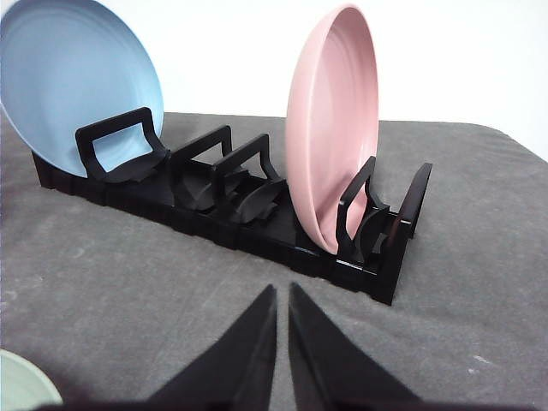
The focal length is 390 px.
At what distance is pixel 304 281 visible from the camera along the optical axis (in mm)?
328

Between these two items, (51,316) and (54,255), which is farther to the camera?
(54,255)

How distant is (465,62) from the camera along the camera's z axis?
665 mm

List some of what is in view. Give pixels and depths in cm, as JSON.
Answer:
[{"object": "green plate", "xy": [26, 383], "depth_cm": 21.4}, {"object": "pink plate", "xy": [329, 128], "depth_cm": 36.6}]

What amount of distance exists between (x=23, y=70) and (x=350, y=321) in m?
0.38

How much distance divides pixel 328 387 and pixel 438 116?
2.383 feet

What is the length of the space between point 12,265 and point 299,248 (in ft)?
0.79

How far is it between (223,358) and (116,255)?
296 mm

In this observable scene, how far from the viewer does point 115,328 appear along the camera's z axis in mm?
274

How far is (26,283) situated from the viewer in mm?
307

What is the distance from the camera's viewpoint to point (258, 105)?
707mm

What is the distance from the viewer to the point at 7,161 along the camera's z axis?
1.611 feet

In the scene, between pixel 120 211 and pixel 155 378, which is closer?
pixel 155 378

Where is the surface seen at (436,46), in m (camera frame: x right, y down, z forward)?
(0.260, -0.265, 0.654)

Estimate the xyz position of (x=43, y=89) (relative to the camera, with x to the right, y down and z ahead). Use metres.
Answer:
(-0.246, -0.119, 0.401)

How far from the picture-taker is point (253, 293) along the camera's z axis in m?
0.31

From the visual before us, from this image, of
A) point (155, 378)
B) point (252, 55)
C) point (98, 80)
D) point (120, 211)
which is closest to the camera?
point (155, 378)

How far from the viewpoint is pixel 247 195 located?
16.65 inches
